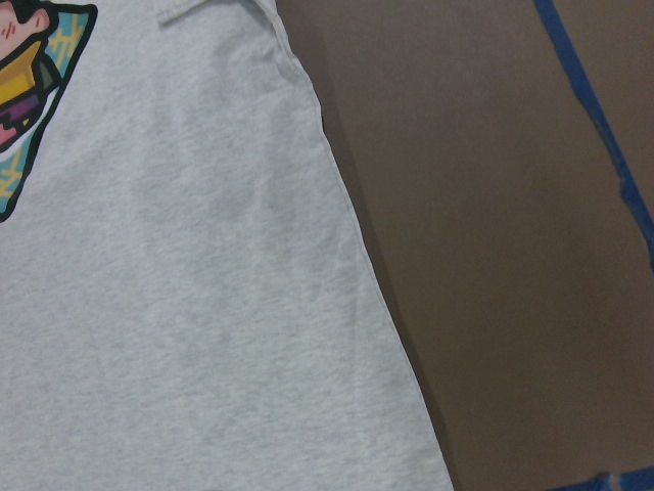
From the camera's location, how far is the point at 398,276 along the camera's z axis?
0.929 ft

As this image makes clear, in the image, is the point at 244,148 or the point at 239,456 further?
the point at 244,148

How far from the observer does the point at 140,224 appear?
33.2 centimetres

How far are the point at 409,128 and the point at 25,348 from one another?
311mm

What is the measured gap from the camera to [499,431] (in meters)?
0.258

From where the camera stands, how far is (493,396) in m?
0.261

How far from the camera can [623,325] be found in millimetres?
250

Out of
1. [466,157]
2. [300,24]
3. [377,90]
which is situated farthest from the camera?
[300,24]

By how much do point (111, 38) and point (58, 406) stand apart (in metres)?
0.274

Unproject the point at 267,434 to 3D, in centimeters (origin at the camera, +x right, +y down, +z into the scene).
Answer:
(-3.7, 11.6, 28.9)

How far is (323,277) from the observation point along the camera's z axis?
293 mm

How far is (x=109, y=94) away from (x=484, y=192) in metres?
0.279

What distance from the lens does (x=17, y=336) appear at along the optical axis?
1.129ft

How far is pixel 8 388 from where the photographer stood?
13.40 inches

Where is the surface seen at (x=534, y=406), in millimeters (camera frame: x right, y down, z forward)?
(112, 88, 255)

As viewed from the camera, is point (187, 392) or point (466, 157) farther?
point (187, 392)

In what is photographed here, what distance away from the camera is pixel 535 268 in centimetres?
26.5

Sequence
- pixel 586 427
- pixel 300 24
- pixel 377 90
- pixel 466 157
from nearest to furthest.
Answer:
pixel 586 427
pixel 466 157
pixel 377 90
pixel 300 24

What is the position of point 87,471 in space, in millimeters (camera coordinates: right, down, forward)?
(-162, 152, 316)

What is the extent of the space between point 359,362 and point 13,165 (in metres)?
0.306

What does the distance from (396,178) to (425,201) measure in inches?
0.89

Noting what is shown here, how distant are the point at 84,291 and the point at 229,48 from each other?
201mm
